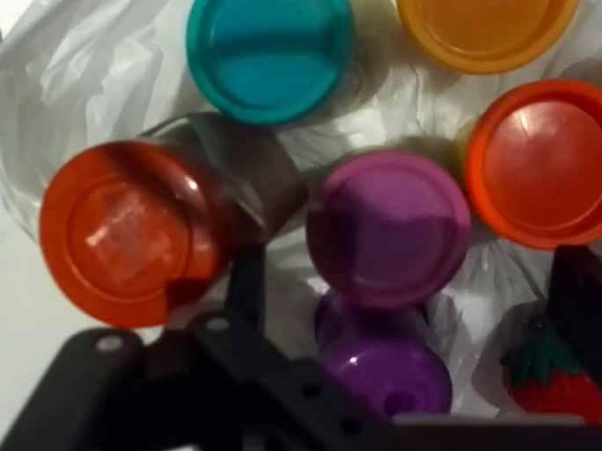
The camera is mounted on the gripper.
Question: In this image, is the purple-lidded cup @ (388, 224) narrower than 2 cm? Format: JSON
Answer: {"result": false}

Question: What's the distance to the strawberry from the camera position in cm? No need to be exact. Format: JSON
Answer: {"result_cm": 23}

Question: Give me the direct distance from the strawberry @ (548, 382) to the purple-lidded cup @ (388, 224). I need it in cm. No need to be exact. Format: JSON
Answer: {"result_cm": 9}

